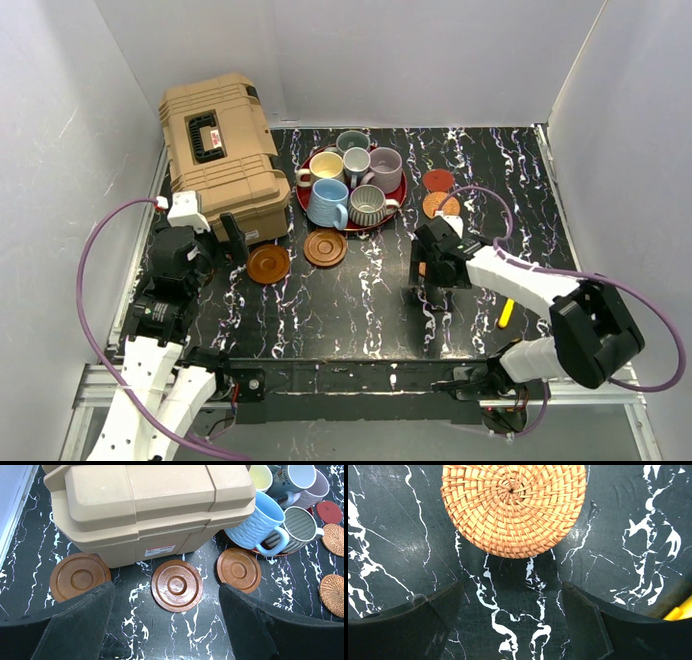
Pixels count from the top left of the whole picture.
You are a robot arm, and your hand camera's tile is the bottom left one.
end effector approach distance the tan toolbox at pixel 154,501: 78mm
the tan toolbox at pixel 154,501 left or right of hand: left
